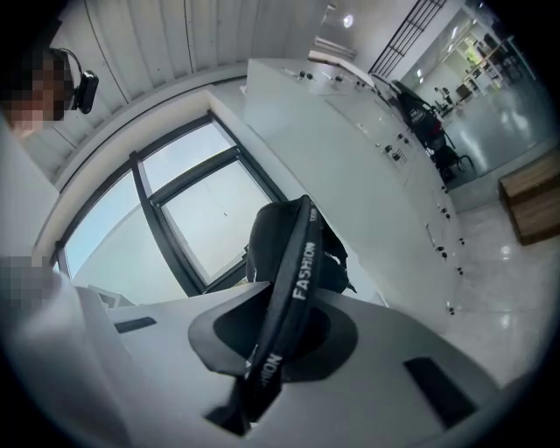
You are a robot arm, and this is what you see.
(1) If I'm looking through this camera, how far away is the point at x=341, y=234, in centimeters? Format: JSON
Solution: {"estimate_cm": 72.2}
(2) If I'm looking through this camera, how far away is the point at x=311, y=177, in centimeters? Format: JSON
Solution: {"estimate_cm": 65.5}
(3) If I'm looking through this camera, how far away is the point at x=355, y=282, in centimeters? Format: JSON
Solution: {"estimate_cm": 85.3}
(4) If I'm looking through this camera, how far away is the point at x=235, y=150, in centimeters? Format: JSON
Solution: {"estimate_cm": 103.8}
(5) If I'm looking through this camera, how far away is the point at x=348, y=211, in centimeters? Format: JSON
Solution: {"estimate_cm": 58.5}
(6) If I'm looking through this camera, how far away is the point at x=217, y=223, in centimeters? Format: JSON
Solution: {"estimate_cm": 90.4}
